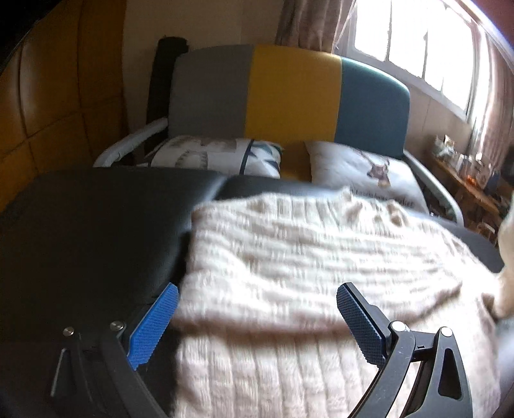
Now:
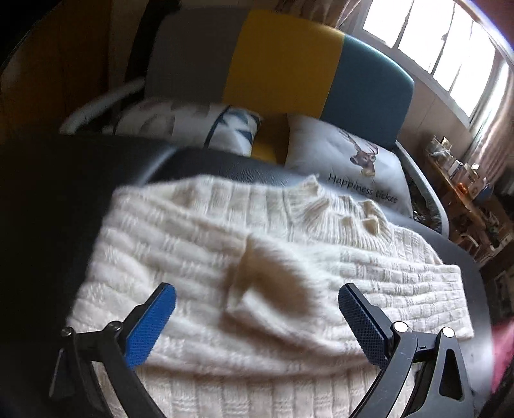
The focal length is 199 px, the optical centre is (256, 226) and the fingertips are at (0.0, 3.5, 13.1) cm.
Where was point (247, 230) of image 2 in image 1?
[311, 228]
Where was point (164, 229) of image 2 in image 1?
[252, 230]
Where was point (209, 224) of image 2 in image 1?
[286, 225]
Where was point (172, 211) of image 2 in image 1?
[255, 217]
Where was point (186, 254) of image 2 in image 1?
[273, 247]
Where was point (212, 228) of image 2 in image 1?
[288, 227]
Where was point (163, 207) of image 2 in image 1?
[248, 215]
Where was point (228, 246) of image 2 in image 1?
[303, 239]
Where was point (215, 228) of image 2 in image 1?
[290, 227]
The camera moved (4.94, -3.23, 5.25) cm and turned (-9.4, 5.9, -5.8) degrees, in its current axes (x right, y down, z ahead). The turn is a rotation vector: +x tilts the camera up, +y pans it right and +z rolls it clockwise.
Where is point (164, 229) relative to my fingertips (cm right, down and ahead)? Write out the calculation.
In image 1: (252, 230)
Lens distortion: too large to triangulate
Estimated depth ≈ 14.7 cm
Right of the camera ≈ -7.3 cm
Down from the camera ≈ 0.2 cm
From the fingertips = (right, down, depth) - fingertips = (-7.3, 0.2, 14.7) - (0.0, 3.5, 13.1) = (-7.3, -3.3, 1.6) cm
Between the fingers? no
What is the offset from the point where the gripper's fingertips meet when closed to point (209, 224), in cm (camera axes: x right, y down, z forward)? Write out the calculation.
In image 1: (286, 225)
Lens distortion: small
Corrected for the turn = (286, 225) rotated by (9.4, -5.9, 5.8) degrees = (267, 194)
Shift in x = 267 - 209 = 58 px
Pixels from centre = 267 - 256 = 11 px
Depth = (focal length * move right - pixels from centre * move ahead) / shift = (199 * 4.94 - 11 * 5.25) / 58 = (983.06 - 57.75) / 58 = 925.31 / 58 = 16.0 cm
Right of the camera = (x - centre x) * depth / focal length = (209 - 256) * 16.0 / 199 = -3.8 cm
Down from the camera = (y - centre y) * depth / focal length = (224 - 226) * 16.0 / 199 = -0.2 cm
From the fingertips = (right, down, depth) - fingertips = (-3.8, -0.2, 16.0) - (0.0, 3.5, 13.1) = (-3.8, -3.7, 2.9) cm
Between the fingers? no
